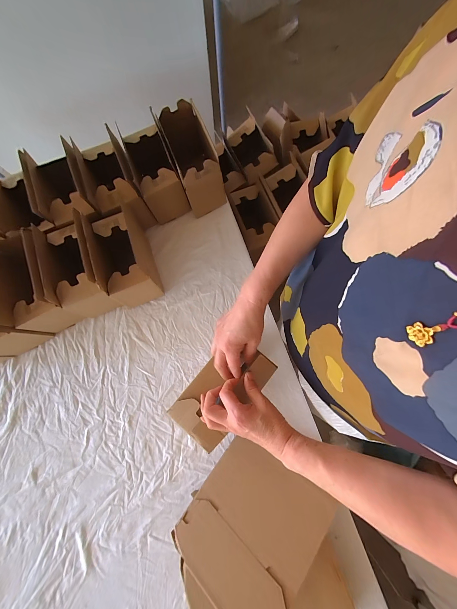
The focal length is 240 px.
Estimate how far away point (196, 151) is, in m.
0.599
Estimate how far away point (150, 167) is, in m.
0.608
